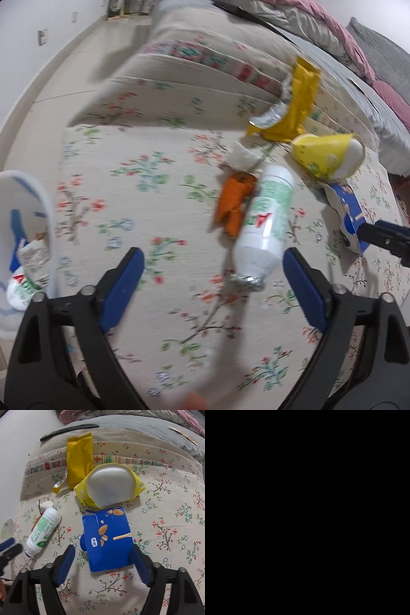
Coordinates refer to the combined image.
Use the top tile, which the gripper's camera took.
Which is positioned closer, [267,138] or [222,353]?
[222,353]

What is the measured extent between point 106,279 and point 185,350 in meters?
0.088

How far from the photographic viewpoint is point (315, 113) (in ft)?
0.795

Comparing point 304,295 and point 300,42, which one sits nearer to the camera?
point 304,295

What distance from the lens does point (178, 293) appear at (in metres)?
0.133

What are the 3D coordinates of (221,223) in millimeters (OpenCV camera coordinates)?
(14, 16, 167)

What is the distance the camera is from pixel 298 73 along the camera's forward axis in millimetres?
177

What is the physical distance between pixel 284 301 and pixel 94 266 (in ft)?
0.526

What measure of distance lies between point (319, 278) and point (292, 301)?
0.313 ft

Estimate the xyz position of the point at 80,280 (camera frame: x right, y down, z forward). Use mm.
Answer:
(-92, 57, 115)

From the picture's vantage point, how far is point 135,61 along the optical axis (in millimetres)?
148

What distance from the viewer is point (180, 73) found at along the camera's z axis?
15.8 centimetres

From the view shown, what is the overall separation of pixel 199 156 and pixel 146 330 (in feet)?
0.537

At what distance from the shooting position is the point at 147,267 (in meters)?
0.135

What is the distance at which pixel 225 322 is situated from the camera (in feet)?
0.430

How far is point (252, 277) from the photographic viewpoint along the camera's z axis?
124mm

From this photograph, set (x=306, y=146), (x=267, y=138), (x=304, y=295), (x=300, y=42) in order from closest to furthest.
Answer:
1. (x=304, y=295)
2. (x=306, y=146)
3. (x=267, y=138)
4. (x=300, y=42)
